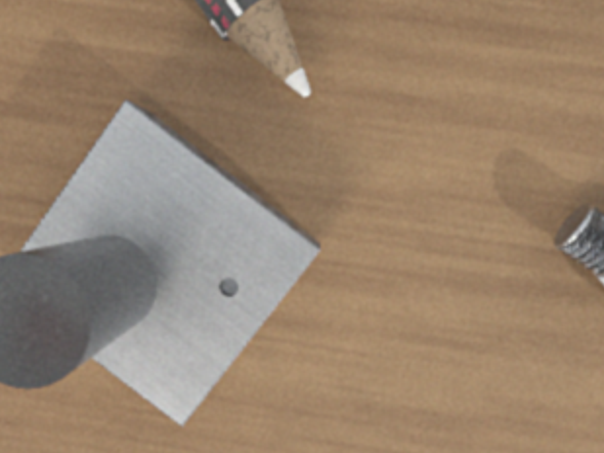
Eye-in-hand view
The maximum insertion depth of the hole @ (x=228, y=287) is 5 mm.
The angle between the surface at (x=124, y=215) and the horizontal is 0 degrees.
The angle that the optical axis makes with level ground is 87 degrees.
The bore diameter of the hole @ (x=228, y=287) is 5 mm.
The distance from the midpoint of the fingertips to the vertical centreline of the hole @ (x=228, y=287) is 15 mm.
